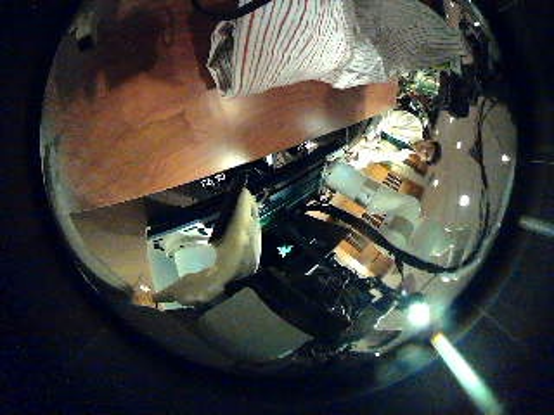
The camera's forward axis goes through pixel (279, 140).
> I want to know how far the spot at 310,223 is from the camera. Use a full sentence.
From the viewpoint of this photo, the spot at 310,223 is 40.6 cm away.
> Can you tell how far the spot at 359,137 is from the camera? Use a full sentence.
The spot at 359,137 sits 79.9 cm from the camera.
> which one closer to camera, the spot at 293,182 or the spot at 348,97? Use a full sentence.
Between the spot at 348,97 and the spot at 293,182, the nearer to the camera turns out to be the spot at 348,97.
> Out of the spot at 217,113 and the spot at 362,101, which is closer in? Use a full sentence.
Of the spot at 217,113 and the spot at 362,101, the shallower in depth is the spot at 217,113.
> What depth would a depth sensor at the camera report for the spot at 244,113? Use a full sentence.
Seen from the camera, the spot at 244,113 lies at a depth of 11.9 cm.
> What distance separates the spot at 362,101 from the spot at 359,137? Use a full sentence.
Measured point to point, the spot at 362,101 and the spot at 359,137 are 63.4 cm apart.
